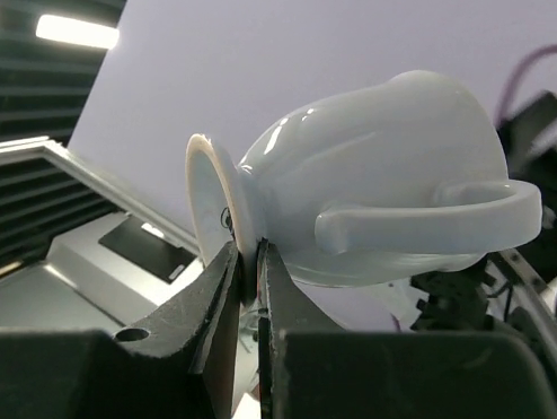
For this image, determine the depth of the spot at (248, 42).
82 cm

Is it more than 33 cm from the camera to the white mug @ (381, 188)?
nope

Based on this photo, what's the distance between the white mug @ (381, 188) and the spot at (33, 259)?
410 cm

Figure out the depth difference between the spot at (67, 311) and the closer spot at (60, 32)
104 cm

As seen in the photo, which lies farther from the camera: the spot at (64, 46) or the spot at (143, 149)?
the spot at (64, 46)

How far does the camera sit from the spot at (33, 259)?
365 cm

